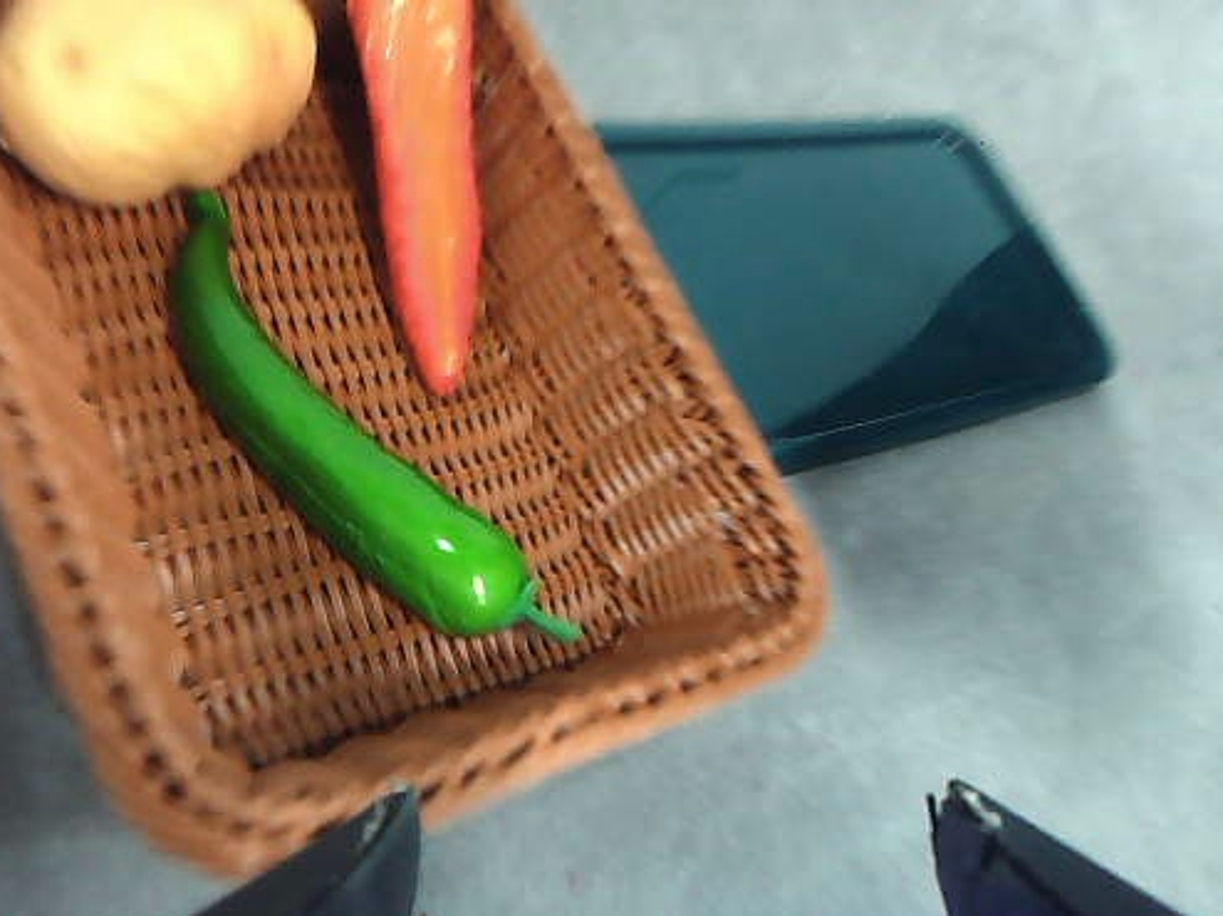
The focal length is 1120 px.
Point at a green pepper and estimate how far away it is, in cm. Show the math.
Location: (345, 474)
Opposite edges: (175, 260), (495, 632)
Size in the image = √((495 − 175)² + (632 − 260)²) = 491 px
Physical size ≈ 14.0 cm
Distance = focal length × physical size / size in the image = 1120 × 14.0 / 491 = 31.9 cm
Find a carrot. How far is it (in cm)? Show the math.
Location: (429, 174)
Opposite edges: (379, 198), (478, 195)
Size in the image = √((478 − 379)² + (198 − 195)²) = 99 px
Physical size ≈ 3.0 cm
Distance = focal length × physical size / size in the image = 1120 × 3.0 / 99 = 33.9 cm
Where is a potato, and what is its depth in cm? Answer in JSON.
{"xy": [147, 85], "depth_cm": 29.6}
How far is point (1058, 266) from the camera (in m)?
0.567
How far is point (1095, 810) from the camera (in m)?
0.425
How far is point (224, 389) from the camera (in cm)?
30.4
